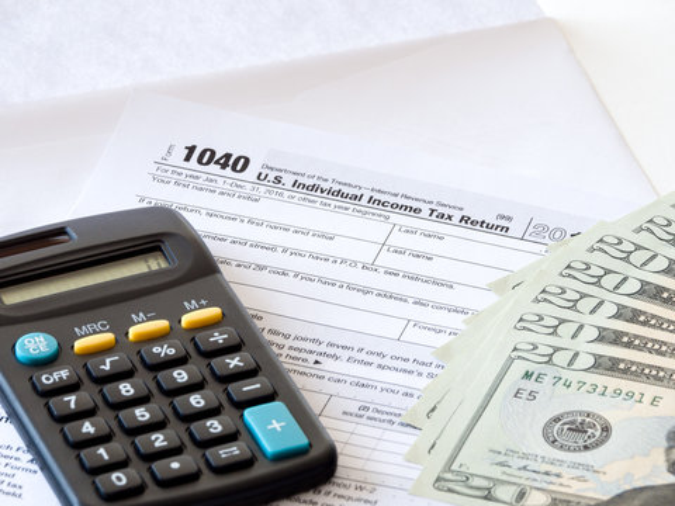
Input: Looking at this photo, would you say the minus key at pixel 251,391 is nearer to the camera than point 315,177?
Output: yes
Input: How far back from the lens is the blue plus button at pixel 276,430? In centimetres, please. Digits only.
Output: 48.2
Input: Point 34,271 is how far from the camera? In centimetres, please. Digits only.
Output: 52.3
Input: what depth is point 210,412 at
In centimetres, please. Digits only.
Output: 48.9
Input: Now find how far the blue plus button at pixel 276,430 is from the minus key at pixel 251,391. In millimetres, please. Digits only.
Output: 17
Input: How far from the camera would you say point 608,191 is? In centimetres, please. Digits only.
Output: 61.0
